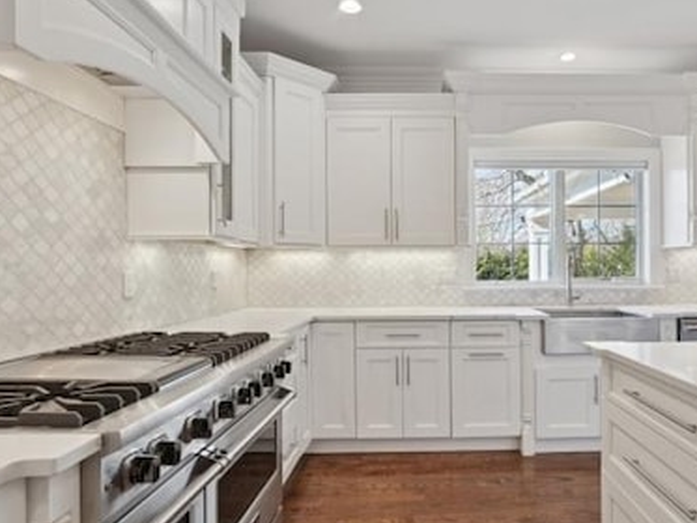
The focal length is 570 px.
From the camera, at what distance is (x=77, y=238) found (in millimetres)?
2304

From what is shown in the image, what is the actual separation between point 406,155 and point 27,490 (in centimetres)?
330

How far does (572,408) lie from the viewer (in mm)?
3509

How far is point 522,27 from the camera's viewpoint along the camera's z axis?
11.4 ft

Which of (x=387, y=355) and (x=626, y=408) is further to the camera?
(x=387, y=355)

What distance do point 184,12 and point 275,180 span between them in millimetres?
1482

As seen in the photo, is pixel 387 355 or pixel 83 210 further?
pixel 387 355

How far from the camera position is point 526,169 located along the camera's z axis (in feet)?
14.2

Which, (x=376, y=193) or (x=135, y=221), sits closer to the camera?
(x=135, y=221)

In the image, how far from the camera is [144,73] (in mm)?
1685

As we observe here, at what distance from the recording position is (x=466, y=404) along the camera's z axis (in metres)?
3.58

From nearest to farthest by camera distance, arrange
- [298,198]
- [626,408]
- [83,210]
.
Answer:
[626,408], [83,210], [298,198]

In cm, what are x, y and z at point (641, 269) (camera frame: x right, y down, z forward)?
(232, 7, 423)

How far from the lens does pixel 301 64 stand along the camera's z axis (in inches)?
154

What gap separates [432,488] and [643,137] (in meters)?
3.08

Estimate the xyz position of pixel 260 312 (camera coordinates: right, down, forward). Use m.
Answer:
(-0.56, 0.34, 3.90)

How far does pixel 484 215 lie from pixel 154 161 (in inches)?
103

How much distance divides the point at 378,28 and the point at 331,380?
7.39 feet

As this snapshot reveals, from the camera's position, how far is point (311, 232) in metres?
3.96

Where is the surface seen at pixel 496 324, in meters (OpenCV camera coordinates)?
(0.96, 0.41, 3.58)

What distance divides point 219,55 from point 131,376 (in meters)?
1.77

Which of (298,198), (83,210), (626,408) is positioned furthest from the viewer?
(298,198)

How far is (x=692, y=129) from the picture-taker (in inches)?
149
